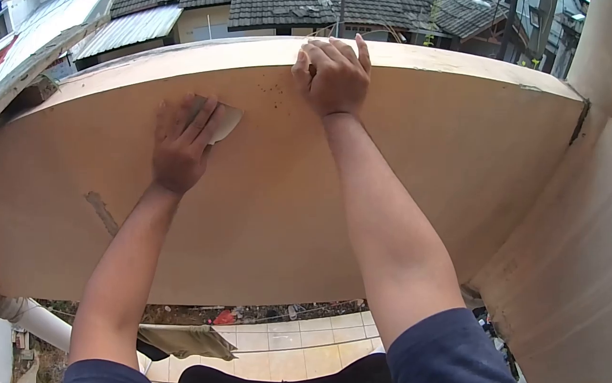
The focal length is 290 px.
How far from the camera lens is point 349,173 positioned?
1.184ft

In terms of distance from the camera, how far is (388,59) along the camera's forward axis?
1.427 ft

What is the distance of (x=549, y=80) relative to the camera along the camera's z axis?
1.690 feet

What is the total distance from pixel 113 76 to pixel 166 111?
0.496ft

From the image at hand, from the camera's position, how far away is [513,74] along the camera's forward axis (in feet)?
1.598

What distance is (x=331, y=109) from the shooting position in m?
0.416

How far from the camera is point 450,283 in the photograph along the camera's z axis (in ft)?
0.800

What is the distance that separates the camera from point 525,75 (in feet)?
1.629

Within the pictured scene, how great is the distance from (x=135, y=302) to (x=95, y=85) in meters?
0.373

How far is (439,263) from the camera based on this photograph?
0.252 meters

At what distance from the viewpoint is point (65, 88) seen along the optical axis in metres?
0.400

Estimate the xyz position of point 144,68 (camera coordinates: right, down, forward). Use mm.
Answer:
(-280, -215, 419)

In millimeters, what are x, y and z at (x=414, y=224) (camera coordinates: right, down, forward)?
(111, 33, 282)

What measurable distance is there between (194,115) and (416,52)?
417 mm

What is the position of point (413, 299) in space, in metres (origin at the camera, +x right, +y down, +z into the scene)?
(0.099, 0.099, 0.244)
